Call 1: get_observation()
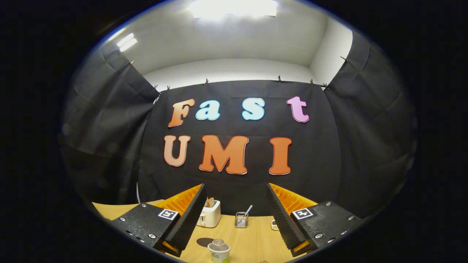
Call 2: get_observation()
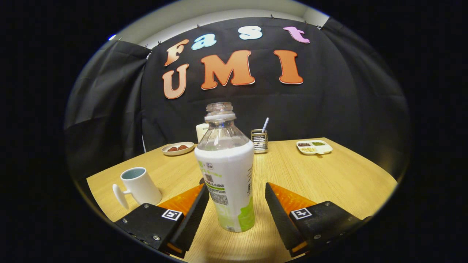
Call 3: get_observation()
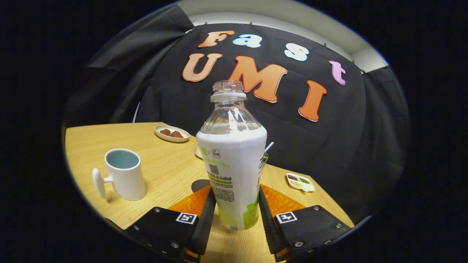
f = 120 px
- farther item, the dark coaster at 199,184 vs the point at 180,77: The point at 180,77.
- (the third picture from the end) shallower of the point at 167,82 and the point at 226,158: The point at 226,158.
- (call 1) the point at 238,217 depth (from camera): 53 cm.
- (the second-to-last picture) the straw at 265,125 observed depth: 51 cm.
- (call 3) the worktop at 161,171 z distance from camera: 26 cm.
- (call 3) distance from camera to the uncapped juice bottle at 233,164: 8 cm.
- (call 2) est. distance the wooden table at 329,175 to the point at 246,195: 27 cm.
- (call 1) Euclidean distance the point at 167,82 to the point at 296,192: 255 cm.
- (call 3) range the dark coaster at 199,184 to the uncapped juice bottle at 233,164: 24 cm.
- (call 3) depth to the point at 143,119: 84 cm.
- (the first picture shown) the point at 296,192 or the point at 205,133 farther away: The point at 205,133.
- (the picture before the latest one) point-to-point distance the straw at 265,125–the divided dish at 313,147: 24 cm.
